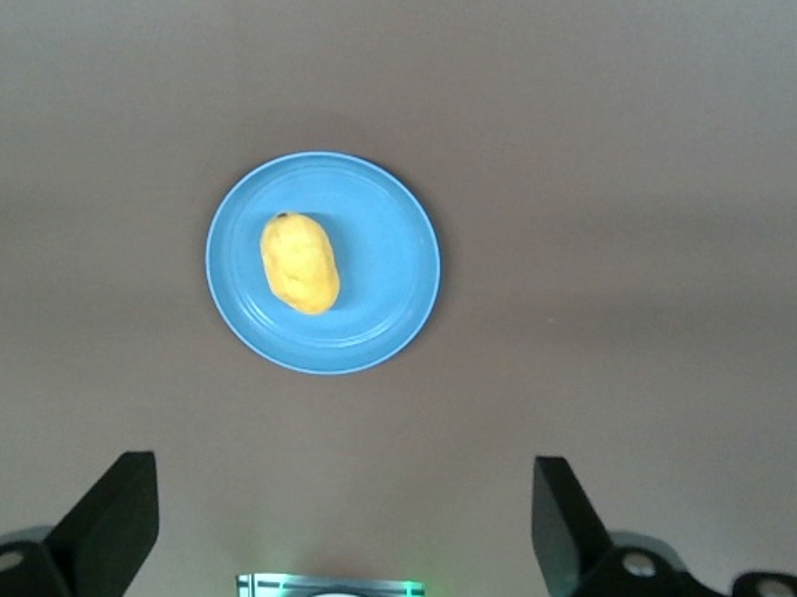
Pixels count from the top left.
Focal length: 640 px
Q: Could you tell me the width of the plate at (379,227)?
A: Approx. 0.198m.
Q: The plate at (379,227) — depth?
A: Approx. 0.544m.
